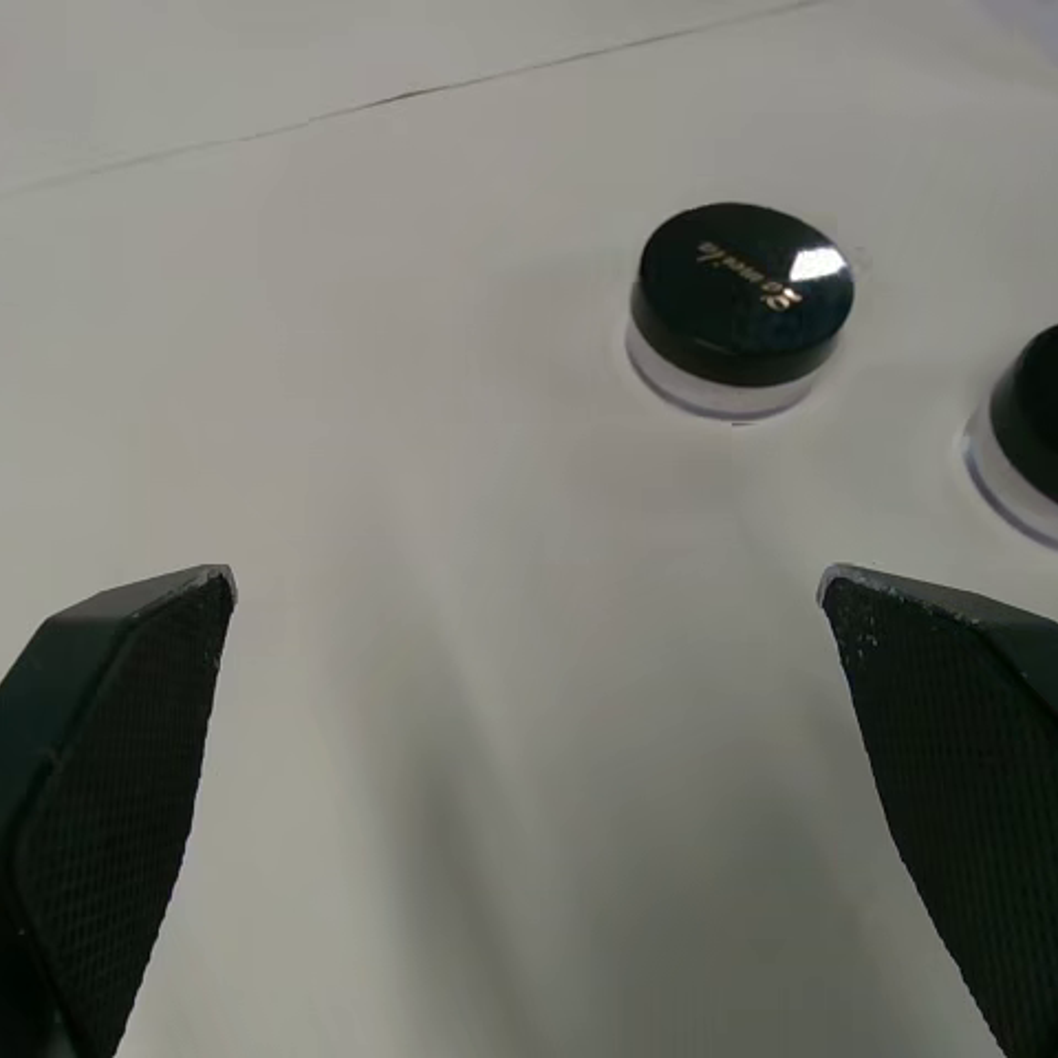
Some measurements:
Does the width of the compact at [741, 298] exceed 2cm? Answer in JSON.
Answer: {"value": true}
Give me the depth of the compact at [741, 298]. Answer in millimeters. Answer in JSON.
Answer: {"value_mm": 211}
